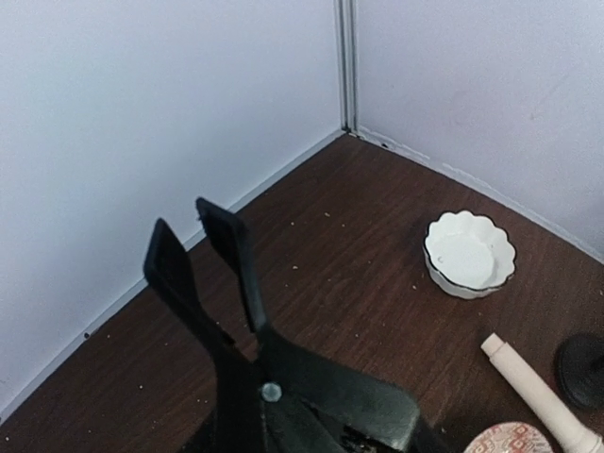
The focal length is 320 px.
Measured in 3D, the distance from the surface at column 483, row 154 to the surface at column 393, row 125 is 21 cm.
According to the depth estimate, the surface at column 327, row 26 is 53 cm from the camera.
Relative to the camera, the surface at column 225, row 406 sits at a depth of 6 cm.
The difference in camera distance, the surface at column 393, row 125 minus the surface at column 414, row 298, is 24 cm.
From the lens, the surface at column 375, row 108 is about 66 cm away.
